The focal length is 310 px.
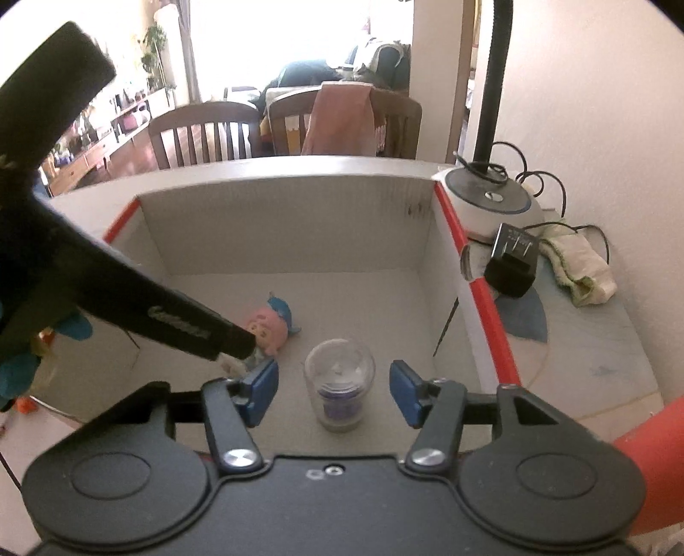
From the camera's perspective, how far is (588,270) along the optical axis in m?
0.31

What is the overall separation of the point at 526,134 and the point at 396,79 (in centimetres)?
135.1

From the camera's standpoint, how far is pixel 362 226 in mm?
285

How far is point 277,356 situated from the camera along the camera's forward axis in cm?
26.2

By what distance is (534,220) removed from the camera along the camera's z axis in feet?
1.15

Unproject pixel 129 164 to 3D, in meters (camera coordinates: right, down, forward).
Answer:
(-2.208, -1.368, 2.722)

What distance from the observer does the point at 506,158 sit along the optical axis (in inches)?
26.41

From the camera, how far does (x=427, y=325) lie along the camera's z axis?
279 millimetres

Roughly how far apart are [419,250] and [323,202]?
104 millimetres

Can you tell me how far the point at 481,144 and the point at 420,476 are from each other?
0.46 m

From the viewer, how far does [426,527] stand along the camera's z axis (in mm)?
38

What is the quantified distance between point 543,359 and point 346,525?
0.938 ft

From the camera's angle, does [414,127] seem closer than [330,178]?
No

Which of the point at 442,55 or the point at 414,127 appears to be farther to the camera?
the point at 442,55

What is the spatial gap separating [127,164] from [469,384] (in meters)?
3.72

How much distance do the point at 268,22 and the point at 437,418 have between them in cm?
499.2

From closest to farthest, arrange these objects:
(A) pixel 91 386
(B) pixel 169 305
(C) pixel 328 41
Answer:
(B) pixel 169 305, (A) pixel 91 386, (C) pixel 328 41

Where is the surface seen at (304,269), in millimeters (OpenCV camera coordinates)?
(-31, -22, 324)

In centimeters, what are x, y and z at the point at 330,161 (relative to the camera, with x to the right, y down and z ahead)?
(-0.8, -22.2, 51.4)

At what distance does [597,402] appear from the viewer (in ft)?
0.69

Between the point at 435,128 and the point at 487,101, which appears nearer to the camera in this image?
the point at 487,101

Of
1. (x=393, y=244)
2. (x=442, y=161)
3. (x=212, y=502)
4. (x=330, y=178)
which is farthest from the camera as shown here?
(x=442, y=161)

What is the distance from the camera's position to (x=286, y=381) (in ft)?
0.81
